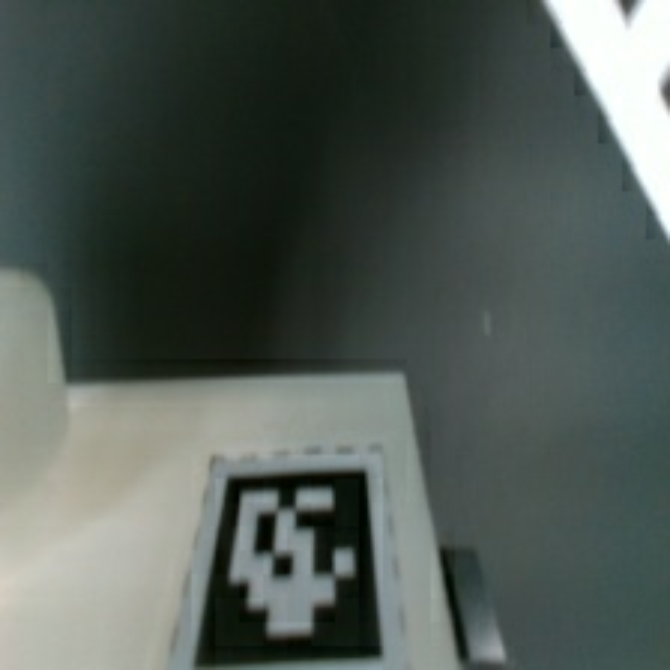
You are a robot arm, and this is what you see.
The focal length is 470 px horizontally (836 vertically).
1. Estimate the camera's range to pixel (270, 142). Report lengths in cm.
11.3
2. Estimate the camera's range to pixel (16, 70). Report lengths in cm.
10.5
3. Estimate the camera's range to pixel (369, 201). Report lengths in cm.
11.8
